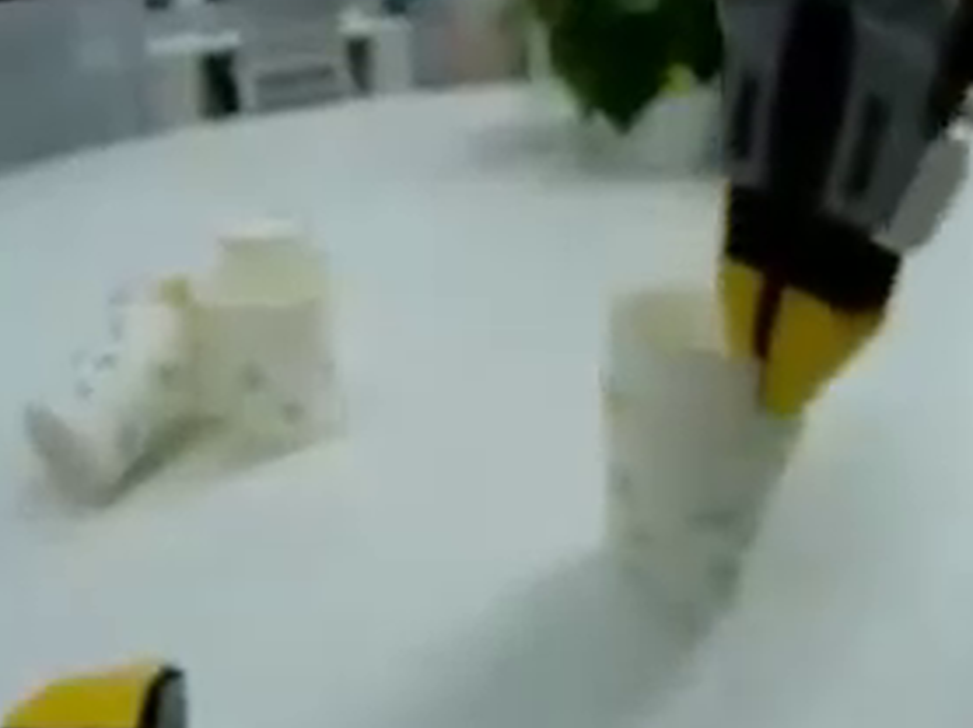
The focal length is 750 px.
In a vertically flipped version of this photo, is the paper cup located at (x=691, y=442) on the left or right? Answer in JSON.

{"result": "right"}

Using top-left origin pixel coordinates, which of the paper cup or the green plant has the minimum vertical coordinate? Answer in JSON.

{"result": "the green plant"}

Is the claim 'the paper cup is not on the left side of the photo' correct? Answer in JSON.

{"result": "yes"}

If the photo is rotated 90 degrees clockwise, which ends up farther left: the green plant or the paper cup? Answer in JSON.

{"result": "the paper cup"}

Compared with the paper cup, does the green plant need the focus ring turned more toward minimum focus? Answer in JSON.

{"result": "no"}

